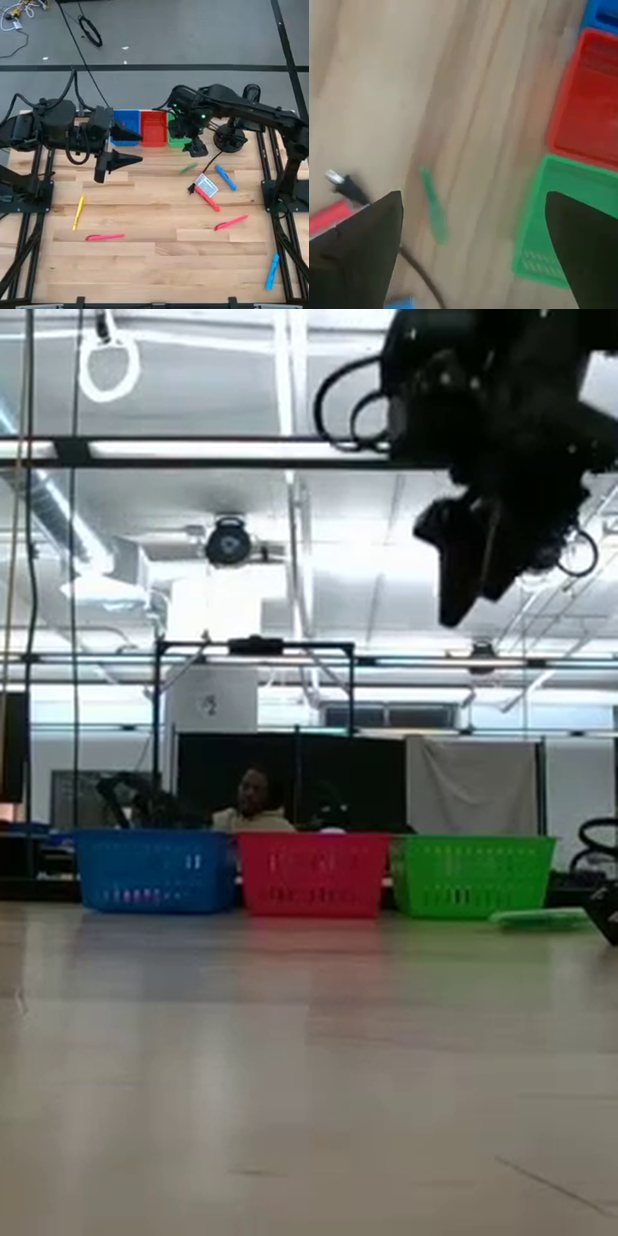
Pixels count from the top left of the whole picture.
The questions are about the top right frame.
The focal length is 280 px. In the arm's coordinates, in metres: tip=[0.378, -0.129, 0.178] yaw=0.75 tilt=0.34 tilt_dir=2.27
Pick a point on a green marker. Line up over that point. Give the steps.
Green marker: pixel (433, 204)
Where the gripper would land: (456, 170)
Gap right in the picture ≈ -0.025 m
Gap up in the picture ≈ -0.037 m
Picture right, in the arm's axes = (cos(yaw), sin(yaw)) = (cos(0.75), sin(0.75)) = (0.732, 0.682)
Picture up, in the arm's axes = (-sin(yaw), cos(yaw)) = (-0.682, 0.732)
Move = gap right × picture right + gap up × picture up = -0.025 × (0.732, 0.682) + (-0.037) × (-0.682, 0.732) = (0.007, -0.044) m
New position = tip + move = (0.378, -0.129) + (0.007, -0.044) = (0.385, -0.173) m
Length of the move = √(0.007² + (-0.044)²) = 0.045 m
Lined up already (within 0.02 m)? 0.045 ≥ 0.02, so no
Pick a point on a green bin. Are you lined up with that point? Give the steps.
Green bin: pixel (614, 196)
Where the gripper would land: (456, 170)
Gap right in the picture ≈ 0.174 m
Gap up in the picture ≈ -0.029 m
Picture right, in the arm's axes = (cos(yaw), sin(yaw)) = (cos(0.75), sin(0.75)) = (0.732, 0.682)
Picture up, in the arm's axes = (-sin(yaw), cos(yaw)) = (-0.682, 0.732)
Move = gap right × picture right + gap up × picture up = 0.174 × (0.732, 0.682) + (-0.029) × (-0.682, 0.732) = (0.147, 0.097) m
New position = tip + move = (0.378, -0.129) + (0.147, 0.097) = (0.525, -0.032) m
Length of the move = √(0.147² + 0.097²) = 0.176 m
Lined up (within 0.02 m)? 0.176 ≥ 0.02, so no
